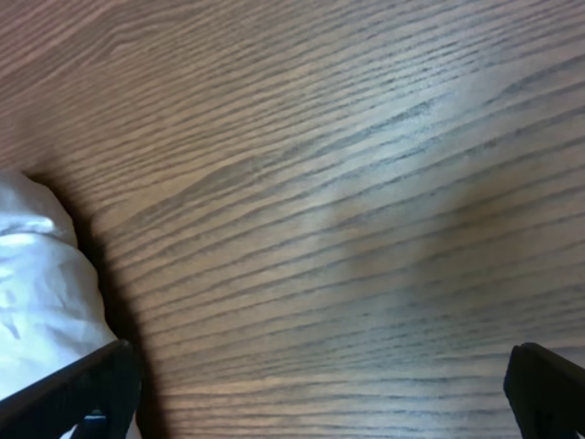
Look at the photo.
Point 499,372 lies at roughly 180 mm from the camera.
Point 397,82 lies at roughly 178 mm from the camera.
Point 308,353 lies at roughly 214 mm from the camera.
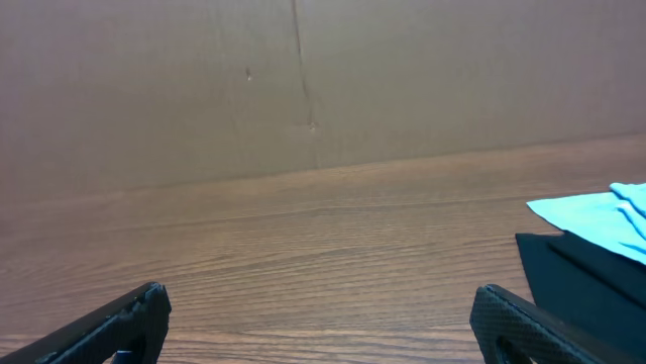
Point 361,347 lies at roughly 283 mm from the camera.
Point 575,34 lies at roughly 518 mm from the camera.
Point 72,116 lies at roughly 666 mm from the camera.
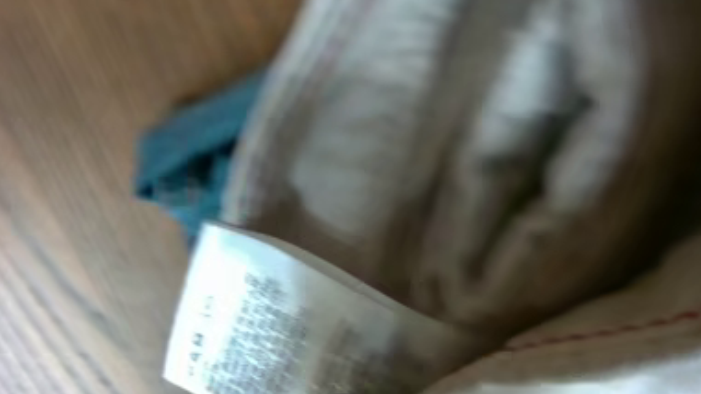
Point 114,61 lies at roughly 204 mm from the camera.
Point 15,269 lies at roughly 216 mm from the camera.
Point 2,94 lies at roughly 204 mm from the camera.
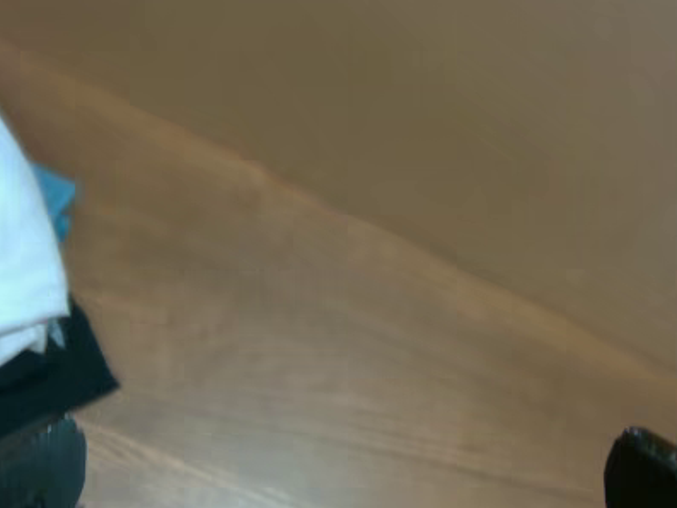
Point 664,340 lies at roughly 821 mm from the camera.
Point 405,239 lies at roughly 765 mm from the camera.
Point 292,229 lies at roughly 690 mm from the camera.
